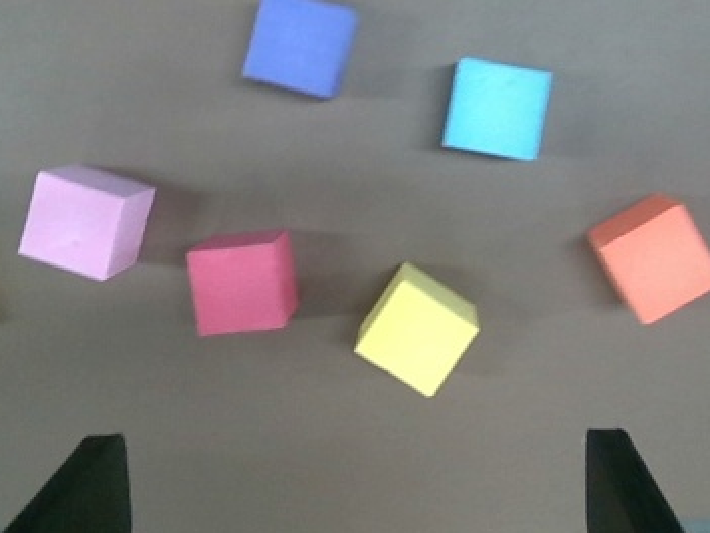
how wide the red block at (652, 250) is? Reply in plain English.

The real-world width of the red block at (652, 250) is close to 0.067m.

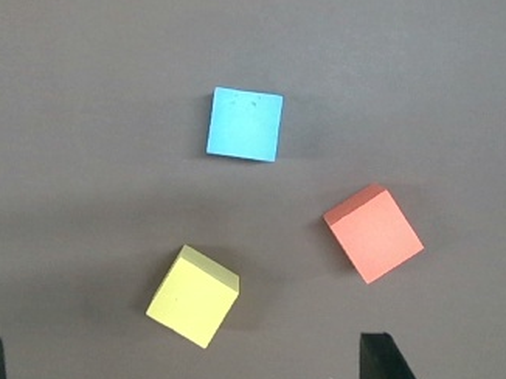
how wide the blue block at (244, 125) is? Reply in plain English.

The real-world width of the blue block at (244, 125) is close to 0.059m.

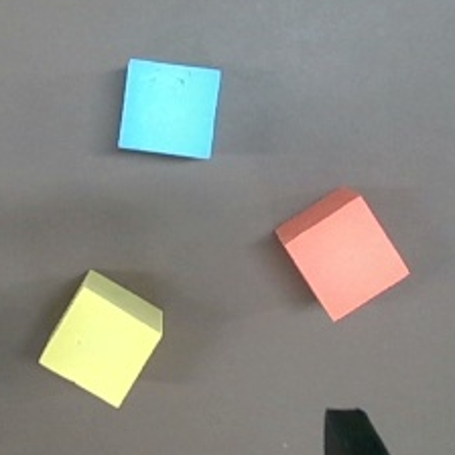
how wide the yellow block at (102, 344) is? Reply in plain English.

The real-world width of the yellow block at (102, 344) is close to 0.063m.

